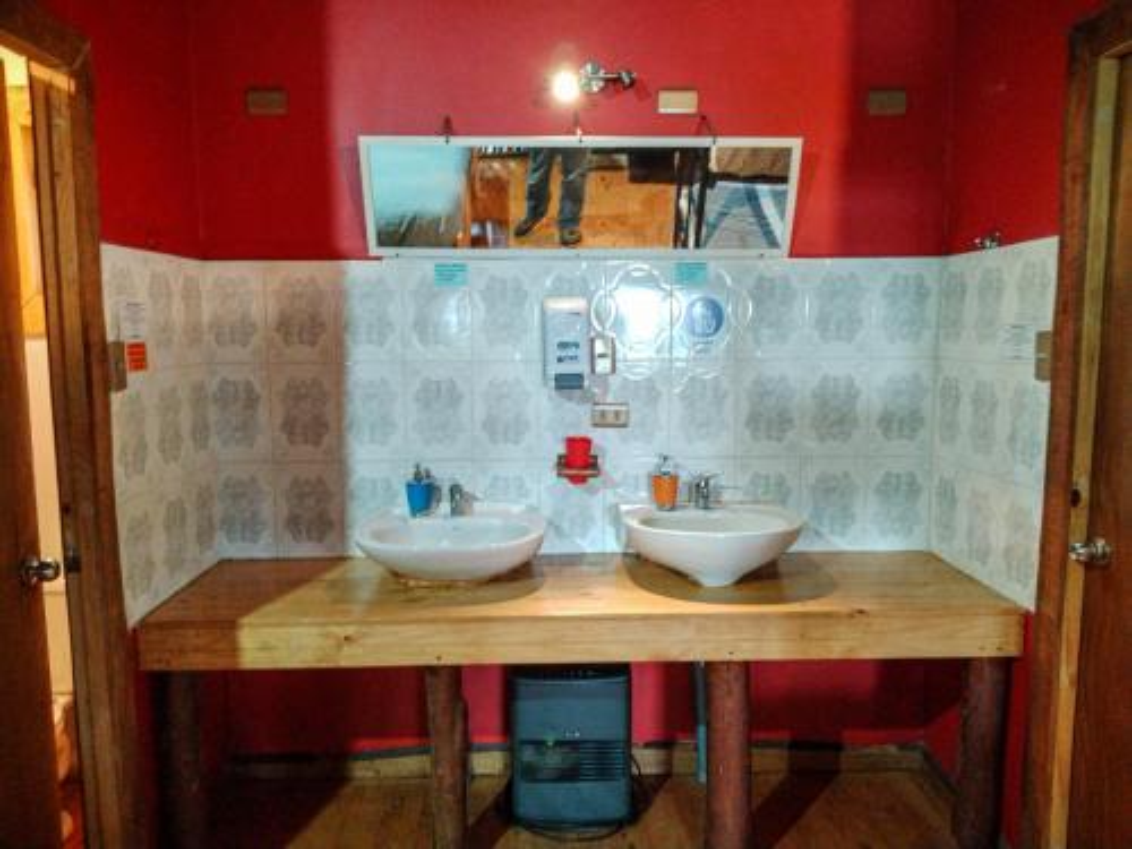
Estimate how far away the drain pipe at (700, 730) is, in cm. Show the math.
Edge pixels: (699, 663), (702, 783)
Real size ≈ 37.0 cm
Apparent size = √((702 − 699)² + (783 − 663)²) = 120 px
Focal length ≈ 780 px
Distance = focal length × real size ÷ apparent size = 780 × 37.0 ÷ 120 = 240.5 cm
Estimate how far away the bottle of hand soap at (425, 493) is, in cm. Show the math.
Edge pixels: (417, 462), (423, 515)
Real size ≈ 15.5 cm
Apparent size = √((423 − 417)² + (515 − 462)²) = 53 px
Distance = focal length × real size ÷ apparent size = 780 × 15.5 ÷ 53 = 228.1 cm
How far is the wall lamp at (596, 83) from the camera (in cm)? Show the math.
Edge pixels: (549, 95), (634, 72)
Real size ≈ 25.1 cm
Apparent size = √((634 − 549)² + (95 − 72)²) = 88 px
Distance = focal length × real size ÷ apparent size = 780 × 25.1 ÷ 88 = 222.5 cm
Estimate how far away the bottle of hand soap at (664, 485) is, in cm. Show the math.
Edge pixels: (664, 454), (664, 510)
Real size ≈ 16.4 cm
Apparent size = 510 − 454 = 56 px
Distance = focal length × real size ÷ apparent size = 780 × 16.4 ÷ 56 = 228.4 cm
